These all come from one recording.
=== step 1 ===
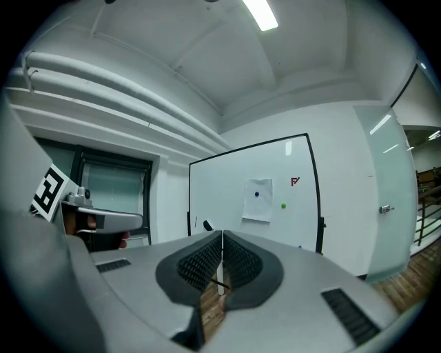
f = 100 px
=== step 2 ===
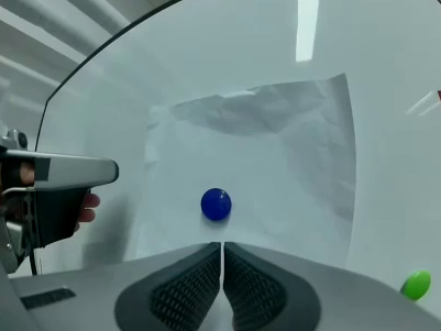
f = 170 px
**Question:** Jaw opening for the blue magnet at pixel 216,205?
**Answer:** 1.1 inches

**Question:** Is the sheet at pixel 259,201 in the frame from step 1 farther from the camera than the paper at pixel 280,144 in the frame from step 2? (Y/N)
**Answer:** Y

